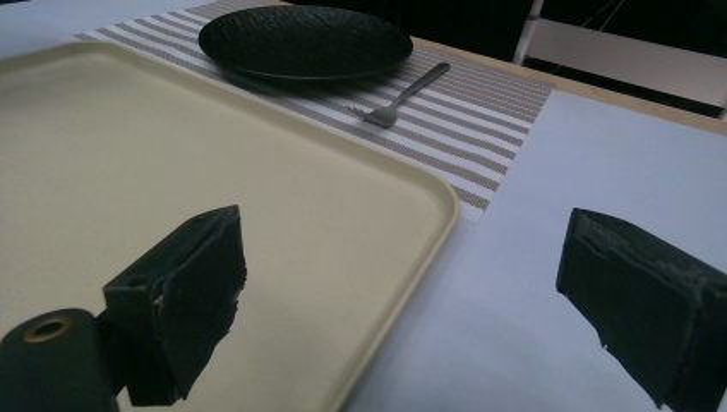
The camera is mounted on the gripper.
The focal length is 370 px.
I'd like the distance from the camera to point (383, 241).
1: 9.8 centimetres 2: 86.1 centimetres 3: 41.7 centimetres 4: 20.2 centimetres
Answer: 4
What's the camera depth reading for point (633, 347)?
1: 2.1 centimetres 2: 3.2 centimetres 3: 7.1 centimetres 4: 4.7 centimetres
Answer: 3
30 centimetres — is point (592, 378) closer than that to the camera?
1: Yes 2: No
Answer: 1
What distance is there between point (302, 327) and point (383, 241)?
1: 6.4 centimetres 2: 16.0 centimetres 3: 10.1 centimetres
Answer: 1
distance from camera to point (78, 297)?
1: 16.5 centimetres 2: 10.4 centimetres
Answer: 1
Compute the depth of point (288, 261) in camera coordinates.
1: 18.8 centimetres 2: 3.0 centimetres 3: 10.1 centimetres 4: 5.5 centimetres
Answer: 1
